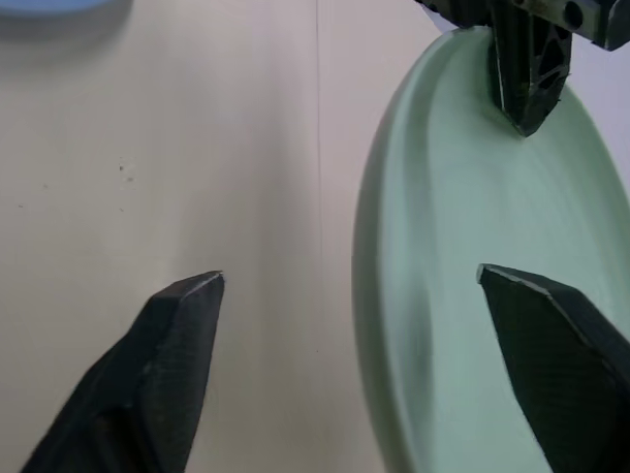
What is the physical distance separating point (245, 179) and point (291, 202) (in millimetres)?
41

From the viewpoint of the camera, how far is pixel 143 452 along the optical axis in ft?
0.20

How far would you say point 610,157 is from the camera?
0.19 meters

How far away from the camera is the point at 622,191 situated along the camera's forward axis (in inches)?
7.59

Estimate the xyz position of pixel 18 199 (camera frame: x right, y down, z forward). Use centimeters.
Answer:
(-12.3, -1.5, 16.8)

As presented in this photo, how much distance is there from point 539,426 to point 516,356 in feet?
0.04

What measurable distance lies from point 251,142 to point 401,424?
0.750ft

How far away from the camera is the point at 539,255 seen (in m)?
0.17

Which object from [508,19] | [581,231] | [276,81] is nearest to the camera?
[508,19]

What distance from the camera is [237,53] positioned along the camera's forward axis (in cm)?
30.0

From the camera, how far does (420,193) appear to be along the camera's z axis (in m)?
0.13

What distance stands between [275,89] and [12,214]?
0.687ft

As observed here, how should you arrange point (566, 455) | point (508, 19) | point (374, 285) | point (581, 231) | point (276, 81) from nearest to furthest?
point (566, 455), point (374, 285), point (508, 19), point (581, 231), point (276, 81)

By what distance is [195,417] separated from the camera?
0.262 ft

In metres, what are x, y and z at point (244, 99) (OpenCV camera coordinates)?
(-0.050, -0.097, 0.291)

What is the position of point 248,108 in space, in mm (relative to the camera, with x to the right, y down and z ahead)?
(-47, -91, 292)

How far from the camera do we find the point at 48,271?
0.17m

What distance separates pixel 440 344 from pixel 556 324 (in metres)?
0.04

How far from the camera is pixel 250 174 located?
27.4 cm

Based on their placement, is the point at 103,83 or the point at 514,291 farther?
the point at 103,83

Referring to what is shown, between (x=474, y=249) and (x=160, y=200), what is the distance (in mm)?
160

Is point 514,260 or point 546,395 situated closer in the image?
point 546,395

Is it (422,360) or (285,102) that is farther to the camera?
(285,102)
